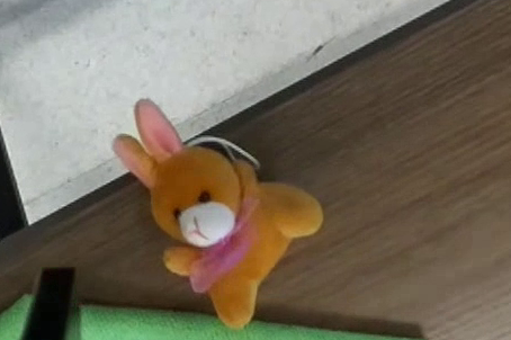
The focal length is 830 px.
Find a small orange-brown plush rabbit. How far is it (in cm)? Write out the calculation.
Location: (234, 216)
Edge pixels: (113, 143), (274, 265)
Apparent span = √((274 - 113)² + (265 - 143)²) = 202 px
True span ≈ 8.7 cm
Depth = focal length × true span / apparent span = 830 × 8.7 / 202 = 35.7 cm
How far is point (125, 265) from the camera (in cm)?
36.3
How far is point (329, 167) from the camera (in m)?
0.350
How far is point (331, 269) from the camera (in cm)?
36.8
